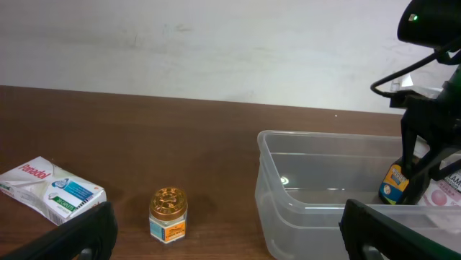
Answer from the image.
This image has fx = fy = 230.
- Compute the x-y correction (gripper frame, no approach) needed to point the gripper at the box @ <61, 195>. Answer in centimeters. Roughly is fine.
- Left 19 centimeters / down 11 centimeters.
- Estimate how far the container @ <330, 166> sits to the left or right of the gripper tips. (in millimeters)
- Right 147 millimeters.
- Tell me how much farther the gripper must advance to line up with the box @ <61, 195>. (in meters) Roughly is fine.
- 0.13 meters.
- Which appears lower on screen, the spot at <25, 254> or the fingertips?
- The spot at <25, 254>.
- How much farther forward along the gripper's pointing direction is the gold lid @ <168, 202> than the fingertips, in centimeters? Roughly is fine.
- 12 centimeters.
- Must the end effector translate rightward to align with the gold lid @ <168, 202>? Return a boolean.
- False
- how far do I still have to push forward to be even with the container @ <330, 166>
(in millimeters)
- 217 millimeters.
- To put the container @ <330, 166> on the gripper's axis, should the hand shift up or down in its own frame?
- Down.
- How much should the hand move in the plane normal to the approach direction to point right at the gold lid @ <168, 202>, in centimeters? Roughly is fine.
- Left 7 centimeters / down 10 centimeters.
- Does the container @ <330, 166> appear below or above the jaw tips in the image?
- Above.
